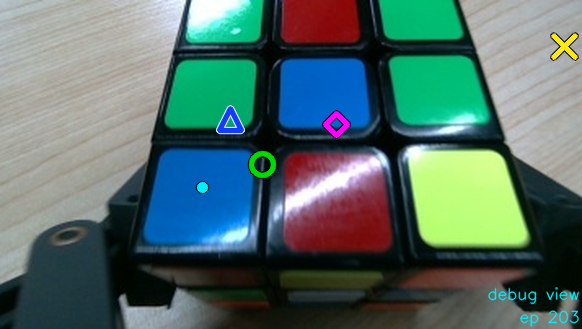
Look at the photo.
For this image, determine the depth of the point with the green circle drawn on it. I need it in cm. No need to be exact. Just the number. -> 6
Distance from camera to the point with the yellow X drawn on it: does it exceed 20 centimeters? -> nope
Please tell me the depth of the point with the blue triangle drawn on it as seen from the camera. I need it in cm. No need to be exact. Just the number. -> 7
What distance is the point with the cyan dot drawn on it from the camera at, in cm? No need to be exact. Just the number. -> 6
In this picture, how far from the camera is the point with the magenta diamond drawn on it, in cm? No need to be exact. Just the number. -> 7
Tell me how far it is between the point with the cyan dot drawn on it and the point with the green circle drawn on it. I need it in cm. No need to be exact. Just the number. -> 1
